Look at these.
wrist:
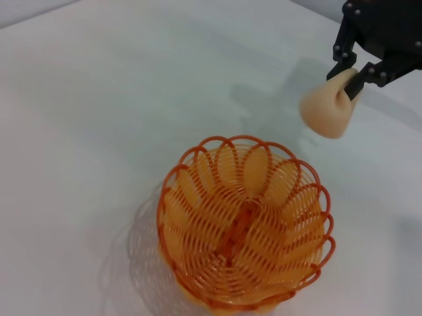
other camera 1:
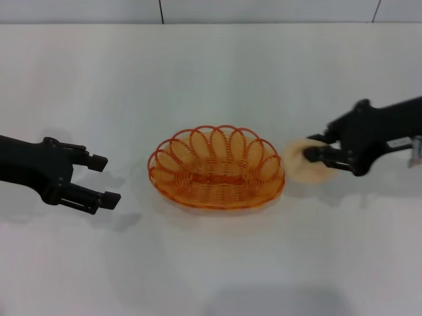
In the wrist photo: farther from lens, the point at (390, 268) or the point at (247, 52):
point at (247, 52)
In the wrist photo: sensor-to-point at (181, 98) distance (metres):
0.484
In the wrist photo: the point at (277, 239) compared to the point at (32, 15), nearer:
point at (277, 239)
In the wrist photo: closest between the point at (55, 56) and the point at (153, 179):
point at (153, 179)
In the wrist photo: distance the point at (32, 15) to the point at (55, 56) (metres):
0.101
